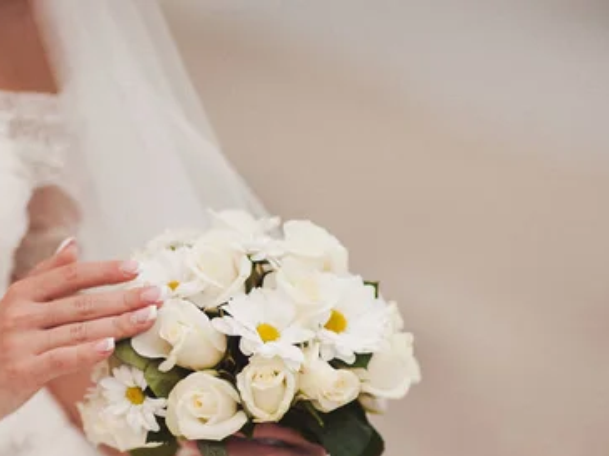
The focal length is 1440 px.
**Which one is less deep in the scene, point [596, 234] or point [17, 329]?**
Between point [596, 234] and point [17, 329], the one more in the foreground is point [17, 329].

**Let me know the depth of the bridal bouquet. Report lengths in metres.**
From the lens, the bridal bouquet is about 1.0 meters away.

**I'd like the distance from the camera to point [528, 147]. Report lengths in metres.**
Point [528, 147] is at a depth of 1.6 meters.

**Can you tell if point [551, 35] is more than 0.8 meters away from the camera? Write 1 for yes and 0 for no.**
1

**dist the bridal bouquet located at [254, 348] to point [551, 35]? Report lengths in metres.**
The straight-line distance between the bridal bouquet located at [254, 348] and point [551, 35] is 0.6 meters.

